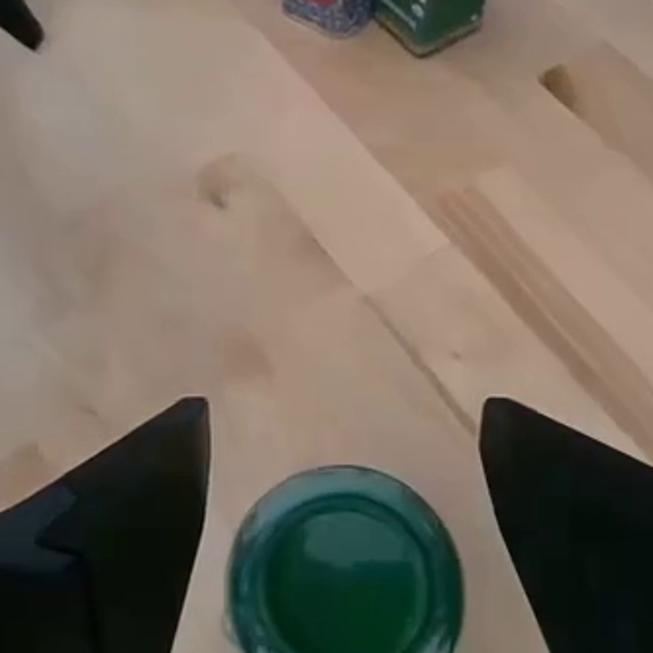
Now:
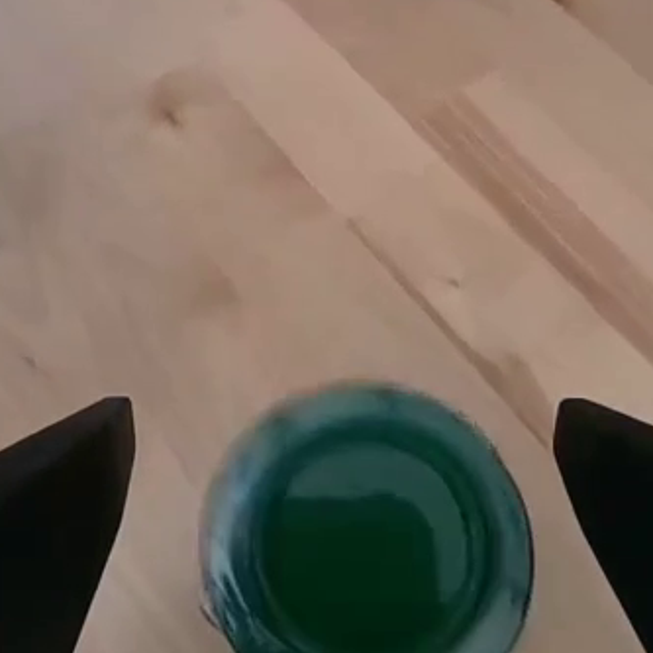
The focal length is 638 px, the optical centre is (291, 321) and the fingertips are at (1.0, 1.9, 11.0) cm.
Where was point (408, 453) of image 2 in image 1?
[376, 520]
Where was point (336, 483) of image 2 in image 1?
[324, 540]
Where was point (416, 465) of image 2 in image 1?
[382, 529]
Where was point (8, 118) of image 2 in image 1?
[81, 198]
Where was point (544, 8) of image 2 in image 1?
[552, 108]
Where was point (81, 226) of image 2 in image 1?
[138, 295]
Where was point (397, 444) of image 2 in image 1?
[368, 513]
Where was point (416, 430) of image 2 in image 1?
[382, 504]
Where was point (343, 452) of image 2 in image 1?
[330, 516]
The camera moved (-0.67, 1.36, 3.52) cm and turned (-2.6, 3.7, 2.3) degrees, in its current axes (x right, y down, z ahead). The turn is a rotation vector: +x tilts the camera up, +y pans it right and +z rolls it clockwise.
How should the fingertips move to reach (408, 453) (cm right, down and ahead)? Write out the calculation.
Match in image 1: (376, 520)
Lens distortion: small
With the camera's turn undone = (376, 520) rotated by (2.6, -3.7, -2.3) degrees = (341, 485)
Disparity in x = 341 - 408 = -67 px
Pixels from centre = 341 - 291 = 50 px
Depth = (focal length * move right - pixels from centre * move ahead) / disparity = (638 * (-0.67) - 50 * 3.52) / (-67) = (-427.46 - 176) / (-67) = -603.46 / (-67) = 9.0 cm
Right of the camera = (x - centre x) * depth / focal length = (408 - 291) * 9.0 / 638 = 1.7 cm
Down from the camera = (y - centre y) * depth / focal length = (453 - 321) * 9.0 / 638 = 1.9 cm
Offset = (right, down, depth) - fingertips = (1.7, 1.9, 9.0) - (1.0, 1.9, 11.0) = (0.7, 0.0, -2.0) cm
Between the fingers? yes
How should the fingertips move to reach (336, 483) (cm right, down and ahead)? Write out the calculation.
Match in image 1: (324, 540)
Lens distortion: small
With the camera's turn undone = (324, 540) rotated by (2.6, -3.7, -2.3) degrees = (291, 507)
Disparity in x = 291 - 336 = -45 px
Pixels from centre = 291 - 291 = 0 px
Depth = (focal length * move right - pixels from centre * move ahead) / disparity = (638 * (-0.67) - 0 * 3.52) / (-45) = (-427.46 - 0) / (-45) = -427.46 / (-45) = 9.5 cm
Right of the camera = (x - centre x) * depth / focal length = (336 - 291) * 9.5 / 638 = 0.7 cm
Down from the camera = (y - centre y) * depth / focal length = (483 - 321) * 9.5 / 638 = 2.4 cm
Offset = (right, down, depth) - fingertips = (0.7, 2.4, 9.5) - (1.0, 1.9, 11.0) = (-0.3, 0.5, -1.5) cm
Between the fingers? yes
